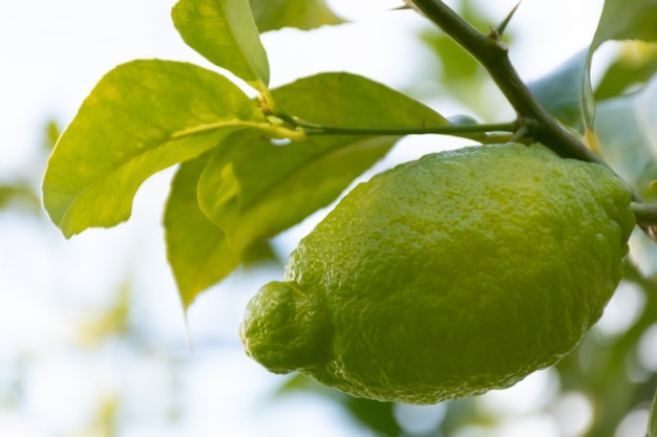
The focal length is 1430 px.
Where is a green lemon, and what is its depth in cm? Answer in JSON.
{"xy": [448, 276], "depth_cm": 33.4}
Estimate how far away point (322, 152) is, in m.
0.45
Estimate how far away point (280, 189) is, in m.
0.45
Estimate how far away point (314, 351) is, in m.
0.35
